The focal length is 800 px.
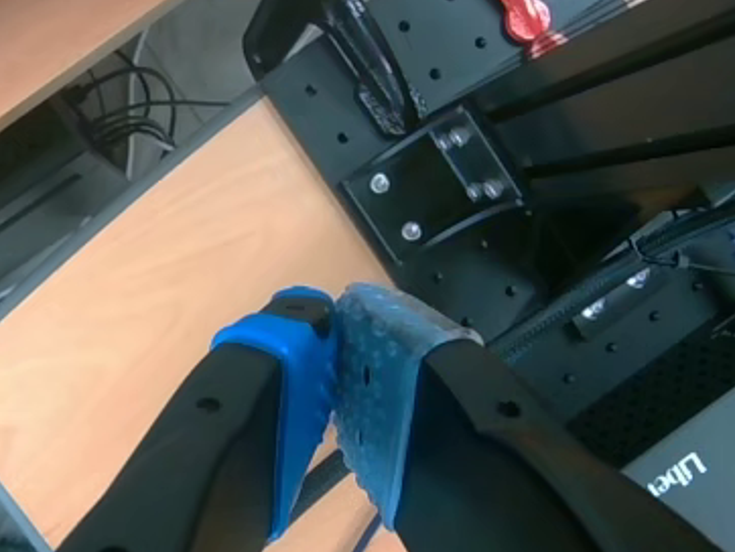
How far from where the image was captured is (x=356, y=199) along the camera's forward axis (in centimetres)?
42.2

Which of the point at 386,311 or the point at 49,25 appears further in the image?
the point at 49,25

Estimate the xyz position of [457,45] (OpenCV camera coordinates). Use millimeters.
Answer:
(47, -122, 436)

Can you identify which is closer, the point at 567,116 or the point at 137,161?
the point at 567,116

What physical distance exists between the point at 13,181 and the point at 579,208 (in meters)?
0.39

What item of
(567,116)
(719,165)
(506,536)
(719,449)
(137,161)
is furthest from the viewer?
(137,161)

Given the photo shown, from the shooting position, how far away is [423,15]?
431 millimetres

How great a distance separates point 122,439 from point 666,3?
32.5 cm

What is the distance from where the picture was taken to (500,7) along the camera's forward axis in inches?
17.31

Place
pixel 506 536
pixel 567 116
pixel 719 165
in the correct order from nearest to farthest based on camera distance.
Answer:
pixel 506 536
pixel 719 165
pixel 567 116

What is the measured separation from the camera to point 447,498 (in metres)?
0.10

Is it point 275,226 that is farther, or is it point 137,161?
point 137,161

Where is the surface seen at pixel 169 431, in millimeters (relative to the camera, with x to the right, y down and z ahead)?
(-22, 17, 86)

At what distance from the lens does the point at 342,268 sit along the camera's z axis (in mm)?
436

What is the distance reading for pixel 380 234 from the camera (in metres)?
0.42

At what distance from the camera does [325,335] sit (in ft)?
0.40

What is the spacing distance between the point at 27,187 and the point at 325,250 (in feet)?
0.90

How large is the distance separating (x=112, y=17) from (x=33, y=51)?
46 millimetres

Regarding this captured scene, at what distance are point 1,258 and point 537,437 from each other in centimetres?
76.0

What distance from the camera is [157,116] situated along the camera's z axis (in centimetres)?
104.5

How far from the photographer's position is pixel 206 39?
3.667 feet

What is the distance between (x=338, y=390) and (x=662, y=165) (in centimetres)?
18.2

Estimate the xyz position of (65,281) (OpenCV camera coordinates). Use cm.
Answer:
(-15.9, 0.3, 40.5)
